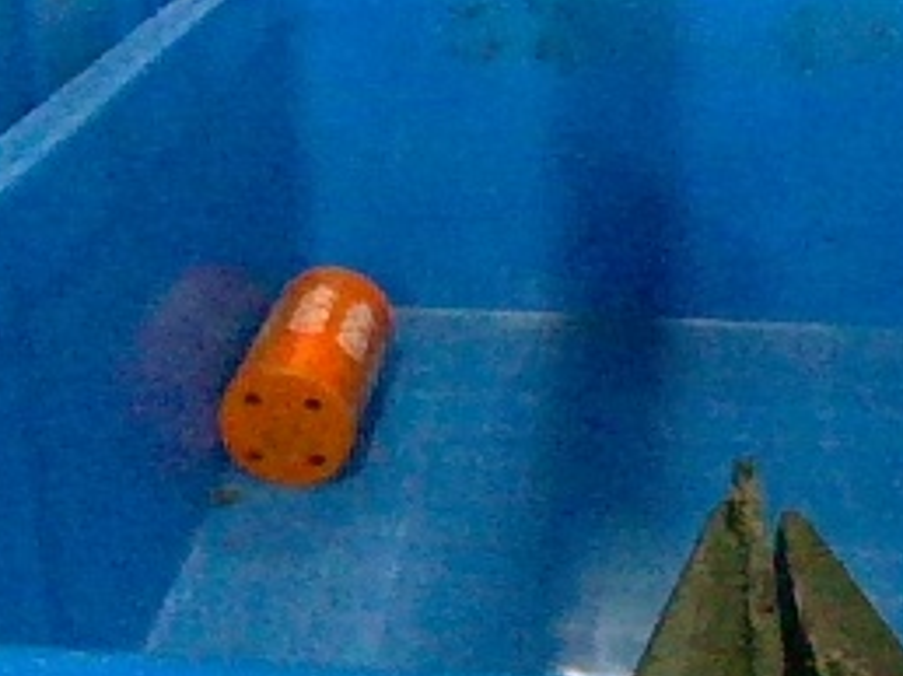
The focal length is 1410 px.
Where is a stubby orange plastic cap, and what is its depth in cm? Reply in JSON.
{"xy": [295, 401], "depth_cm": 45.4}
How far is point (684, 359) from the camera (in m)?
0.557
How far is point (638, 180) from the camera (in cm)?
56.6
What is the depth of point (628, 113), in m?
0.556
